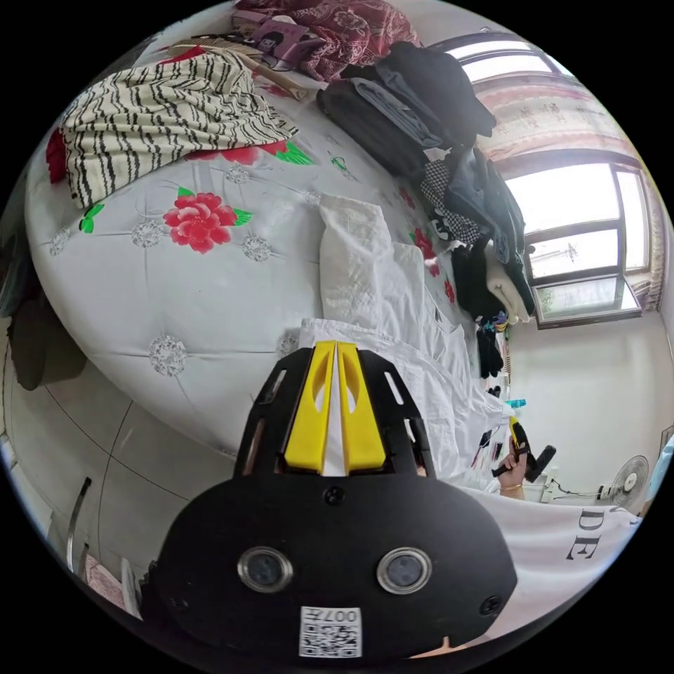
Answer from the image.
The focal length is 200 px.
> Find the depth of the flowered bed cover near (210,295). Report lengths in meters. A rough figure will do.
0.15 m
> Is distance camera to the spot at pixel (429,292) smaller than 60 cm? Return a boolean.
True
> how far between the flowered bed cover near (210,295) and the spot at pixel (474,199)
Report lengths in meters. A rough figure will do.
0.60 m
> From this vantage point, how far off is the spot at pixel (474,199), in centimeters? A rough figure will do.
35 cm
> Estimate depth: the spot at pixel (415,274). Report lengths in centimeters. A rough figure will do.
35 cm
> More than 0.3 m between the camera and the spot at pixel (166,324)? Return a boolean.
False
